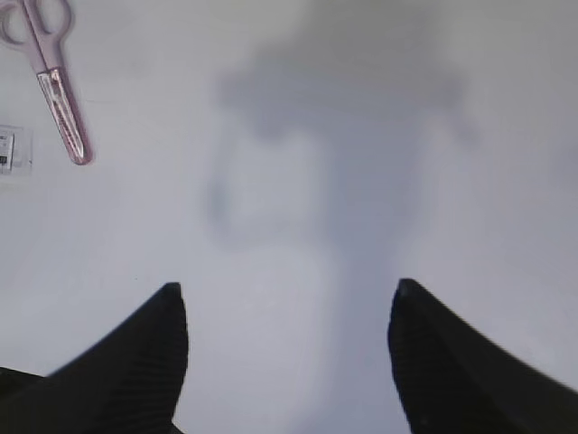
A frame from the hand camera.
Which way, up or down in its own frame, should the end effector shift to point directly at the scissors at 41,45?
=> Up
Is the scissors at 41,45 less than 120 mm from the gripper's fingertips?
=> Nope
